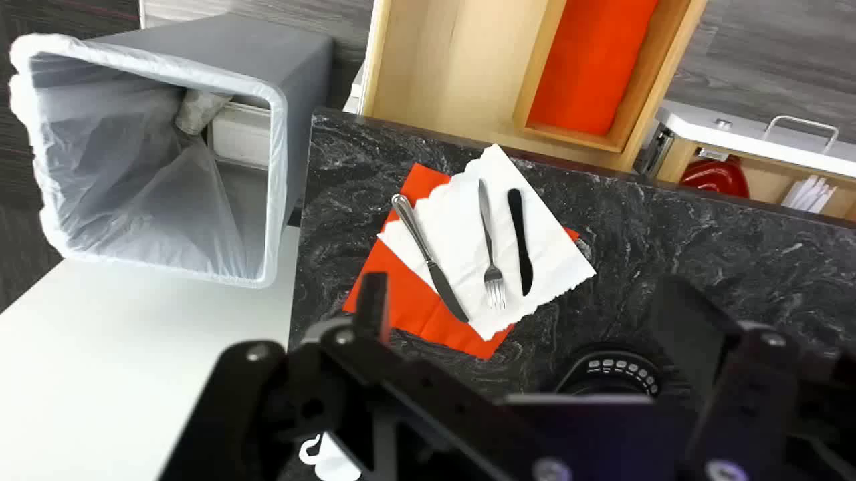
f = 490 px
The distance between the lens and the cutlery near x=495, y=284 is 69.4 centimetres.
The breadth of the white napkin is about 16.5 centimetres.
